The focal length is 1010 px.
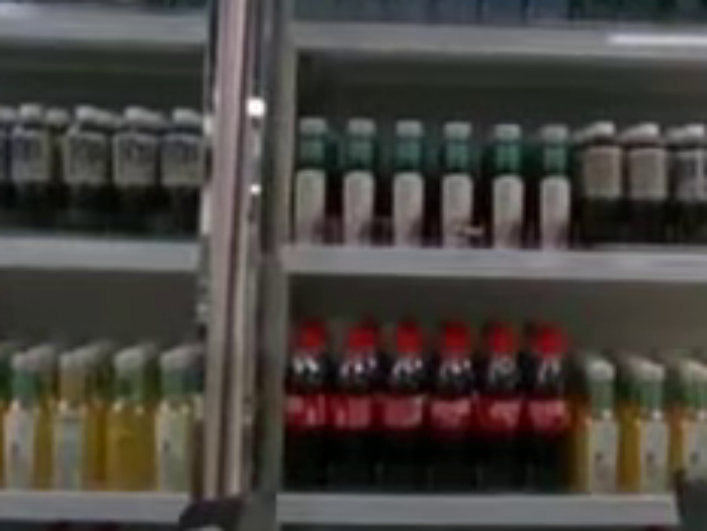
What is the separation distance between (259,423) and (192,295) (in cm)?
40.0

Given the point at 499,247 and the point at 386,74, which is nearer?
the point at 499,247

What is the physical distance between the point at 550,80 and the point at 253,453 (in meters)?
0.787

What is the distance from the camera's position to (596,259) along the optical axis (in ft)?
4.723

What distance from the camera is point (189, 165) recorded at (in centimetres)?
151.7

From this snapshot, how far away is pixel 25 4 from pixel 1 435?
24.55 inches

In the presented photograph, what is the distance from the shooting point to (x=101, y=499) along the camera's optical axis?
1.434 meters

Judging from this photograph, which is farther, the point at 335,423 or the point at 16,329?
the point at 16,329

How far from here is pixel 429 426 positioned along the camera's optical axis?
144.9 centimetres

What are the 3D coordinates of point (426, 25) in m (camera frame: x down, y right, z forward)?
(-0.362, 0.114, 1.525)

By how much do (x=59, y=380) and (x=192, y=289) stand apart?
0.328 m

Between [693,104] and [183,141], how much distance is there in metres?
0.885

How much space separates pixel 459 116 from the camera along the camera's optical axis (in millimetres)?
1772

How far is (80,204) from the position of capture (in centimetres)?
152.9

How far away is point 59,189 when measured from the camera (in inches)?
60.61

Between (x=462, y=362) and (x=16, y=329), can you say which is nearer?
(x=462, y=362)

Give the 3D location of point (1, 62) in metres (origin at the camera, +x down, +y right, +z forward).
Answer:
(-0.329, -0.564, 1.701)

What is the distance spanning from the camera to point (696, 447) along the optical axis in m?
1.415

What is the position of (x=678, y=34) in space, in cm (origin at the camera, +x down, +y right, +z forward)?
(-34.8, 49.2, 148.1)

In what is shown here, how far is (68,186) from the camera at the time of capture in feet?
5.003

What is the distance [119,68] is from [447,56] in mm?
543
